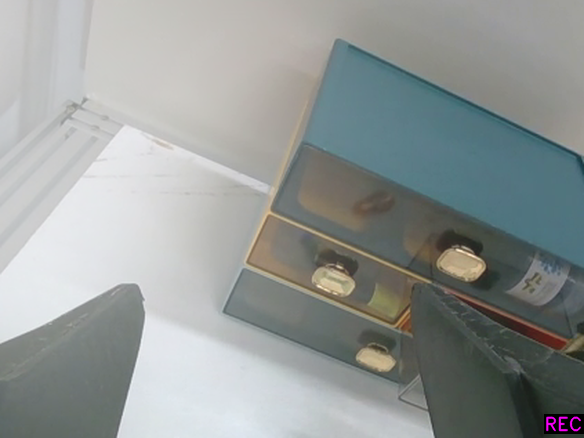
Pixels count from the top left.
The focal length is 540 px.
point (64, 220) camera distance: 0.58 m.
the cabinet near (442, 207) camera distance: 0.43 m.
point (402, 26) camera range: 0.63 m.
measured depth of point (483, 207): 0.45 m.
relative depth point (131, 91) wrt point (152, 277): 0.18 m.
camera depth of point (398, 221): 0.45 m.
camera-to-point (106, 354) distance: 0.12 m.
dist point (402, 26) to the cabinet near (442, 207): 0.29 m.
